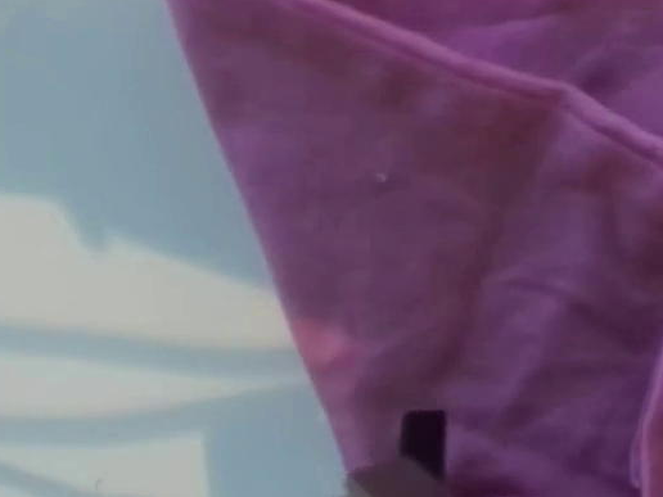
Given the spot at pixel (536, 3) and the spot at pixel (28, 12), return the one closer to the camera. The spot at pixel (536, 3).
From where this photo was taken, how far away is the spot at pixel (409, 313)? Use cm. 17 cm.
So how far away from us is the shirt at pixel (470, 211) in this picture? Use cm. 16 cm.
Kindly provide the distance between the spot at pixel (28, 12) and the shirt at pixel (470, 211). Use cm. 8 cm.
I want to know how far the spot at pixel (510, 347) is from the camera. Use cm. 16 cm.
